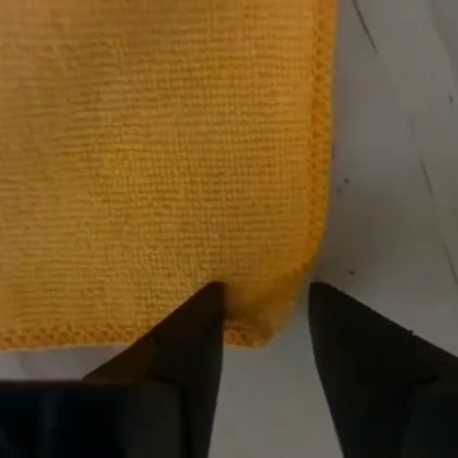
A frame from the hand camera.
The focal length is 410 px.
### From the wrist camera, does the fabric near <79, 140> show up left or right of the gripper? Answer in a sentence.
Compared with the jaws, the fabric near <79, 140> is off to the left.

